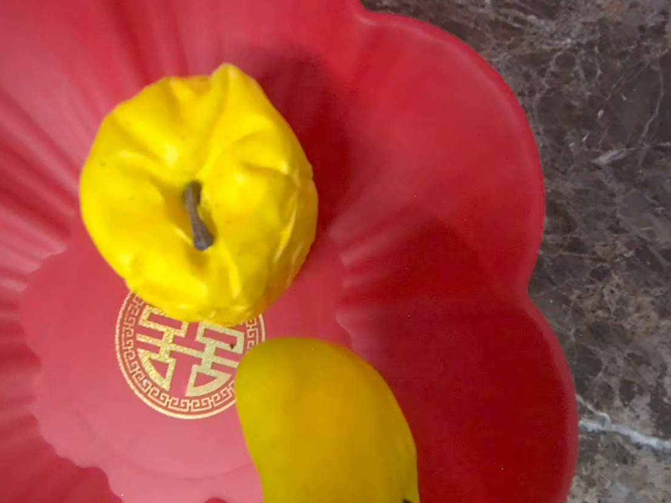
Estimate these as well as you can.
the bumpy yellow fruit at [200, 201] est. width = 2.2 in
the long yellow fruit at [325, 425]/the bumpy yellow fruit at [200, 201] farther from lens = the bumpy yellow fruit
